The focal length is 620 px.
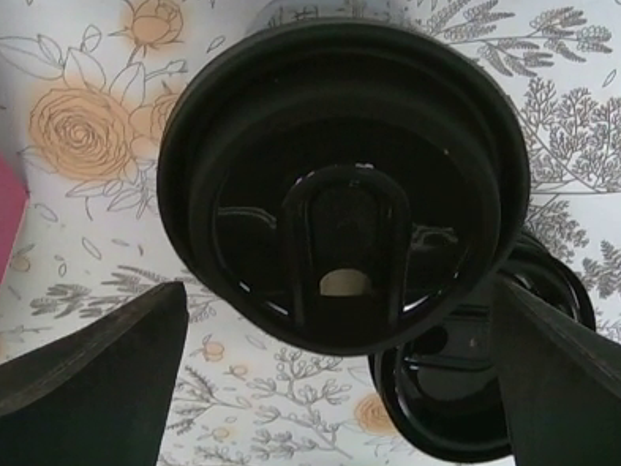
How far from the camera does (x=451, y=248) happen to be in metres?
0.144

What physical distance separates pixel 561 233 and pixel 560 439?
7.66 inches

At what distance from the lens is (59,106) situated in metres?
0.240

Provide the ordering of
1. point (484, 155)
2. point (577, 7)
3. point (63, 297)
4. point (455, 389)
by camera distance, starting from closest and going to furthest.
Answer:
point (484, 155), point (577, 7), point (455, 389), point (63, 297)

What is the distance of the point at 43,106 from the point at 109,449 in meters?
0.174

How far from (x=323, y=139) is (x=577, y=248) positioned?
197 mm

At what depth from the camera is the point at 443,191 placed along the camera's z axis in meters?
0.135

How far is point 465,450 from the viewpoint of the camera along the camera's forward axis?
24.2 cm

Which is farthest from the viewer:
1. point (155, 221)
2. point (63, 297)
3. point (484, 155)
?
point (63, 297)

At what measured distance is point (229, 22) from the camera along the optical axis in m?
0.220

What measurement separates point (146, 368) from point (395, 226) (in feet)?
0.201

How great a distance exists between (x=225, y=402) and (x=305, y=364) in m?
0.053

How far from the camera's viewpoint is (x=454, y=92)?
12.9 cm

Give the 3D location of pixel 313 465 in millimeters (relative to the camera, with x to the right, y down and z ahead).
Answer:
(2, 141, 382)

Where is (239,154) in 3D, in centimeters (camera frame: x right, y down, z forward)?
(-1.5, -1.7, 13.0)

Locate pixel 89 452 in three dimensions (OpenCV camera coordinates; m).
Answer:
(-0.033, 0.033, 0.096)

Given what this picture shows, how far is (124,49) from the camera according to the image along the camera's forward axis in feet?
0.742

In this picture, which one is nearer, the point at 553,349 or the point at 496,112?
the point at 553,349

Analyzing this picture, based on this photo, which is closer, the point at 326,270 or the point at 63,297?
the point at 326,270

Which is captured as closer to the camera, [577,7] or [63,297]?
[577,7]

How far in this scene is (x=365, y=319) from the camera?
15.6cm

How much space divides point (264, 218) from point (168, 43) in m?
0.114

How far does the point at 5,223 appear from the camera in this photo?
9.60 inches
